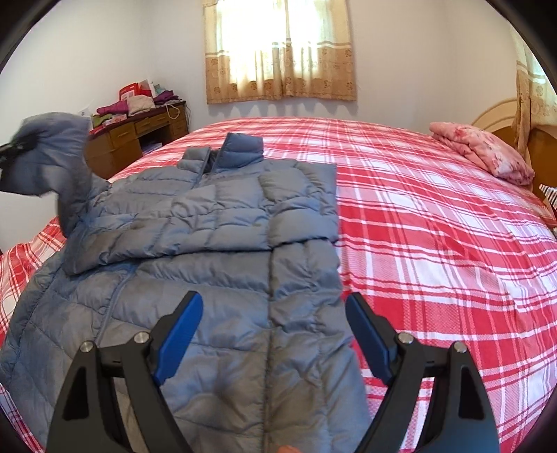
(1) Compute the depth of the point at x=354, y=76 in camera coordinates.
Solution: 1.49 m.
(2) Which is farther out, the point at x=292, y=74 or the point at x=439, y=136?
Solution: The point at x=292, y=74.
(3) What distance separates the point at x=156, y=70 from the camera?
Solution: 1.76 m.
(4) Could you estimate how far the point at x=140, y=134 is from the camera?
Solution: 1.53 m.
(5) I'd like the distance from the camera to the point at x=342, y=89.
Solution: 1.59 m.
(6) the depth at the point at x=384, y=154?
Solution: 0.53 m.
